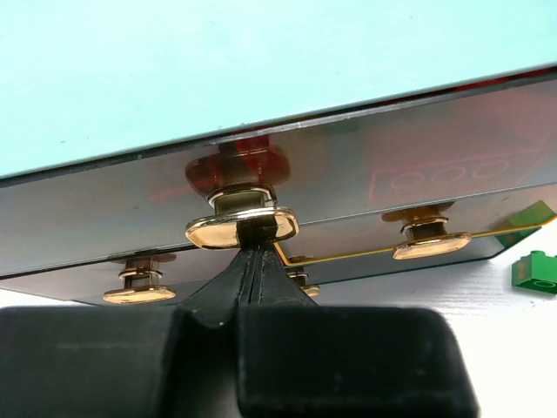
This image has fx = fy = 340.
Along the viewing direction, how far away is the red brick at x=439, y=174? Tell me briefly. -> That's 132 mm.
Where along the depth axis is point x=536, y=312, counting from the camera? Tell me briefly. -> Around 266 mm.
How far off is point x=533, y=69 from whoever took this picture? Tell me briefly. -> 87 mm.
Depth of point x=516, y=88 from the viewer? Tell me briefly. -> It's 90 mm away.
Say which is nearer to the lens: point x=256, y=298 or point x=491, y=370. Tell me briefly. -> Point x=256, y=298, by the look of it.
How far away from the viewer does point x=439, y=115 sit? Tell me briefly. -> The camera is 98 mm from point x=439, y=115.
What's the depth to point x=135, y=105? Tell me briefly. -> 105 mm.
